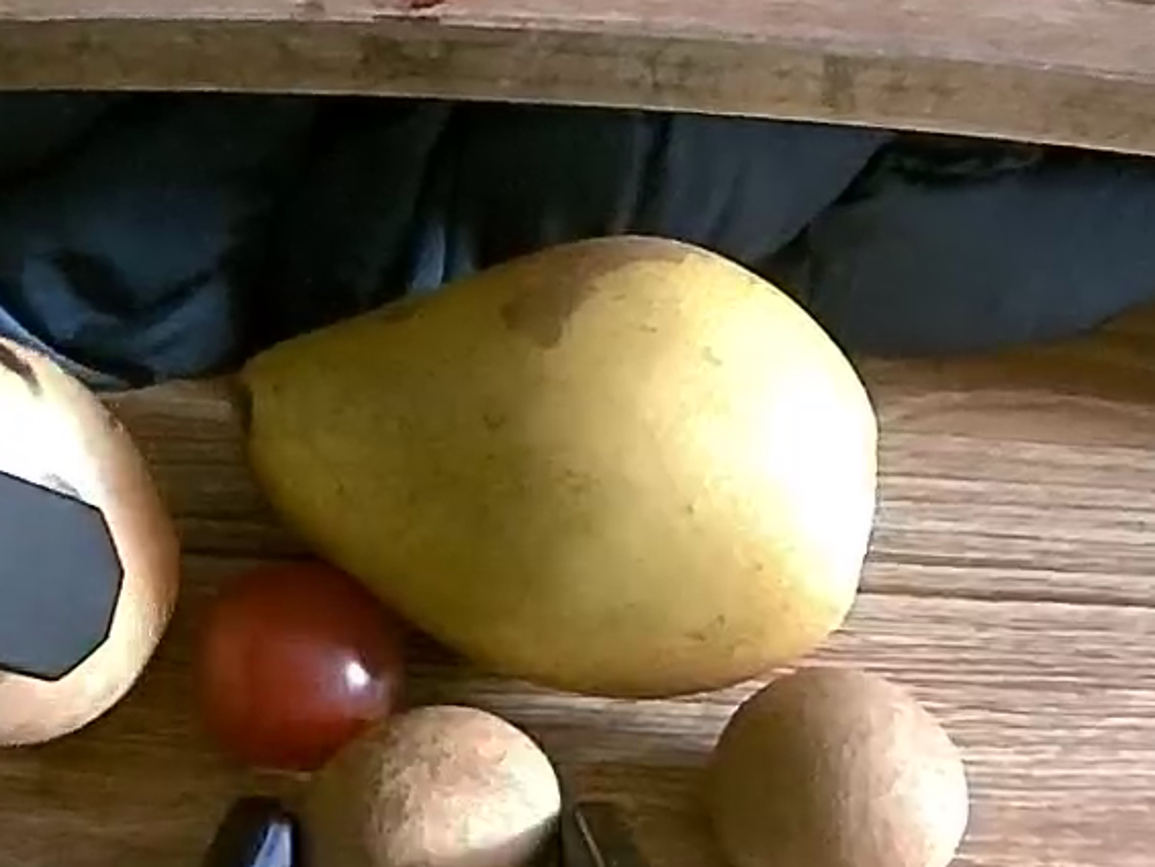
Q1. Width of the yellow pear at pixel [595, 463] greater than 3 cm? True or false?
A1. true

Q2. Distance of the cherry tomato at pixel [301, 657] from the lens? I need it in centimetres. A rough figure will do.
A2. 17

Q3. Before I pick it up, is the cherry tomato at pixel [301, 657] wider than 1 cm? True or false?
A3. true

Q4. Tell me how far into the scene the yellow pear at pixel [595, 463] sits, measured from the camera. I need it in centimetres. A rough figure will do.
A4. 16

